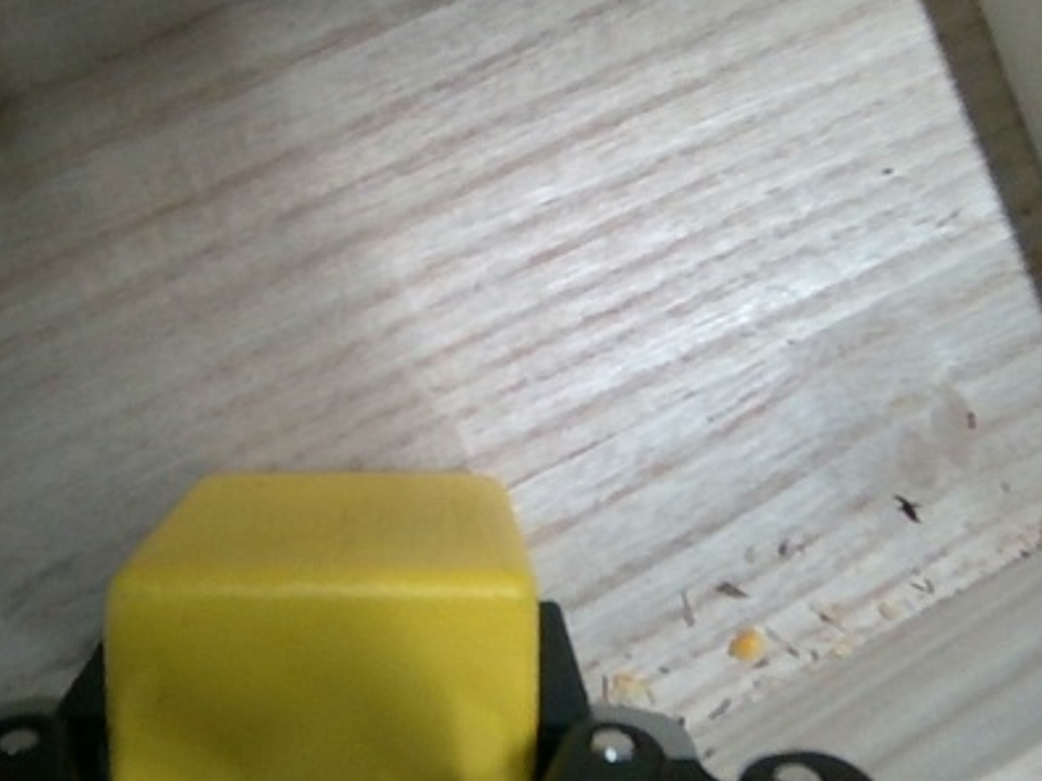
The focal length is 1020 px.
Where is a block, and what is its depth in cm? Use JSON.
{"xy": [324, 635], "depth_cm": 11.4}
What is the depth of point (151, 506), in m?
0.162
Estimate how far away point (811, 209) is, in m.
0.172
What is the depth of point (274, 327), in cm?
16.2
